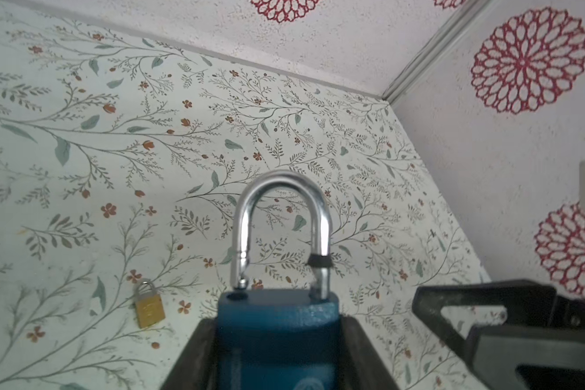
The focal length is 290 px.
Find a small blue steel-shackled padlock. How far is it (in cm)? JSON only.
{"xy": [277, 326], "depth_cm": 8.6}
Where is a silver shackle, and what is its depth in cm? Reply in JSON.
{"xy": [277, 179], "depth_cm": 9.8}
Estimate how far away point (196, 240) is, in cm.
37.5
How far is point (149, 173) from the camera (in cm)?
39.6
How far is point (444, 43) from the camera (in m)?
0.768
